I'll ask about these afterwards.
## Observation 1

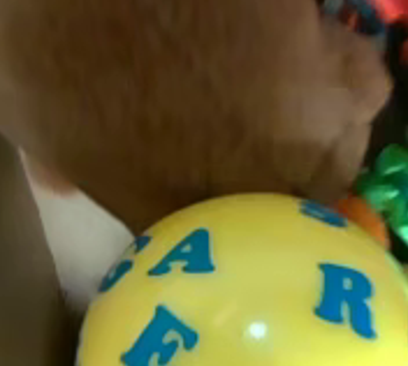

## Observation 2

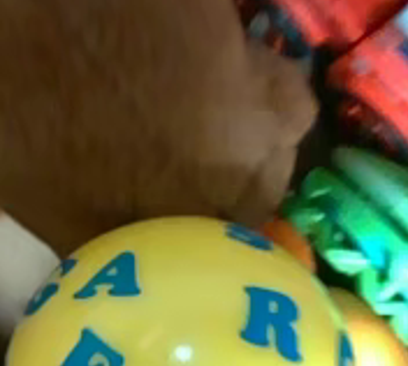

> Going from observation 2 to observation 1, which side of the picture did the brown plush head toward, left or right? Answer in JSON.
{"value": "right"}
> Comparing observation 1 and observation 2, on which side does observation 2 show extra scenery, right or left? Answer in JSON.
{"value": "right"}
